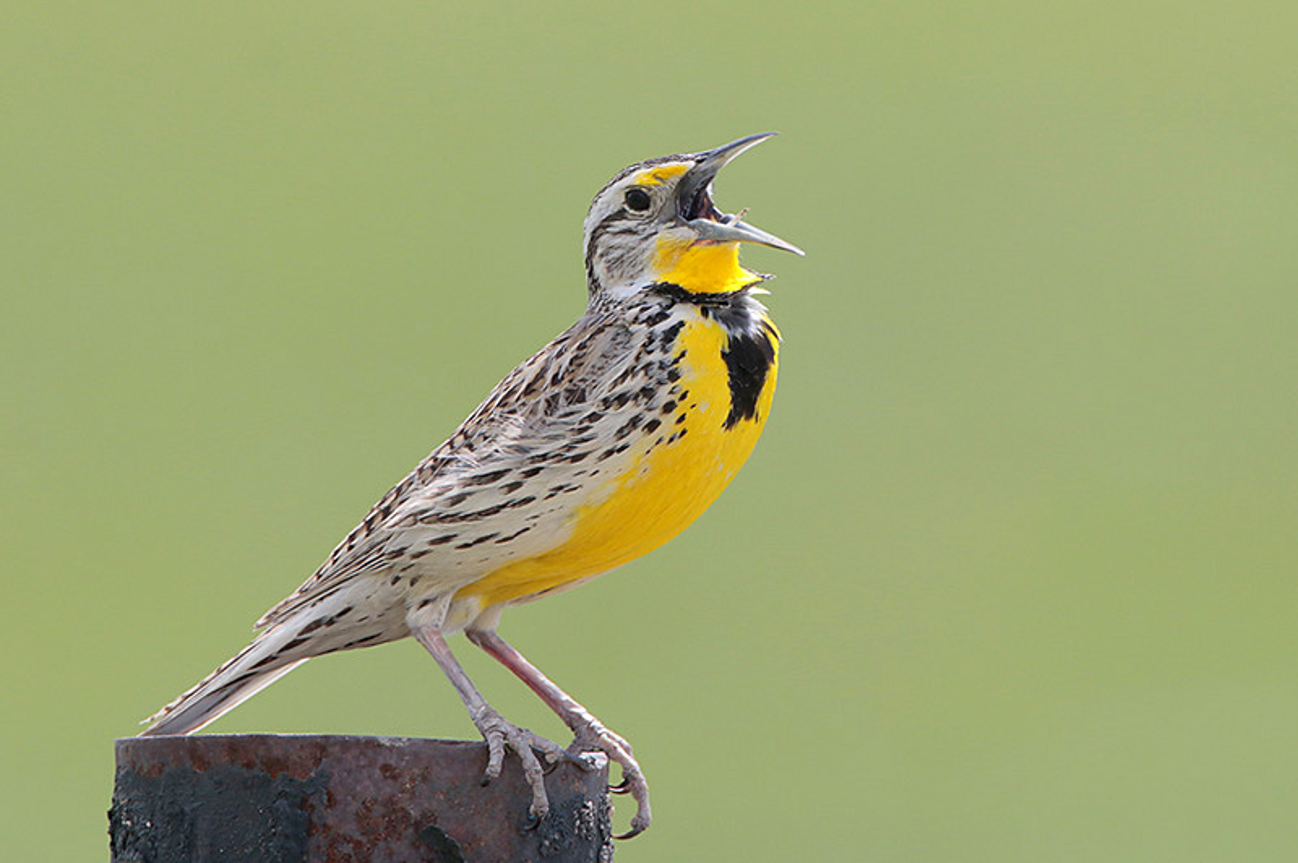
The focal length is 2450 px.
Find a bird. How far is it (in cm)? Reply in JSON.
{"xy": [555, 469], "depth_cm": 58.7}
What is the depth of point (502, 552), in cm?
59.1
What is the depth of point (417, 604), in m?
0.604
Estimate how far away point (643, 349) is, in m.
0.597
